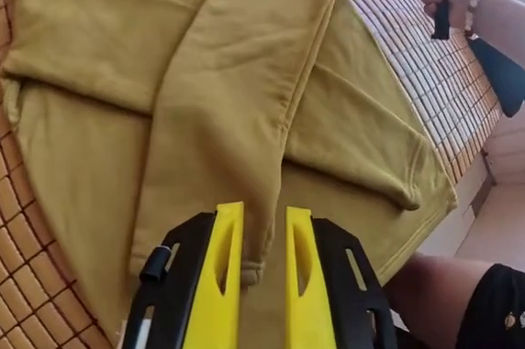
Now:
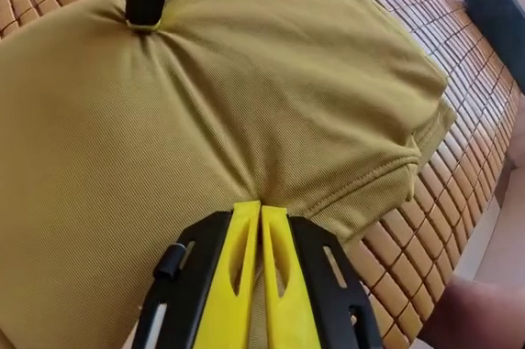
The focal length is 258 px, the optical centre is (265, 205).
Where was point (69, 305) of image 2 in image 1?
[135, 202]
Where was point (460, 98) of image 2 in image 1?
[441, 106]
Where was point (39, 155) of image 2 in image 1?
[124, 88]
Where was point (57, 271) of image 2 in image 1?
[130, 175]
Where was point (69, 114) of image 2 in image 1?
[152, 64]
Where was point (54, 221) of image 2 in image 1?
[134, 138]
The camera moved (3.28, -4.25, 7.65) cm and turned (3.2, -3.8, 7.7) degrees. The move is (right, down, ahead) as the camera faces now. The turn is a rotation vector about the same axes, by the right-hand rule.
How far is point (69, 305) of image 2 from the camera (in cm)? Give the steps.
In image 1: (135, 202)
Lens distortion: too large to triangulate
Estimated depth ≈ 13.1 cm
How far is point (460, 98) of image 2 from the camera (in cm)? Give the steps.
In image 1: (441, 106)
Lens distortion: too large to triangulate
Estimated depth ≈ 28.0 cm
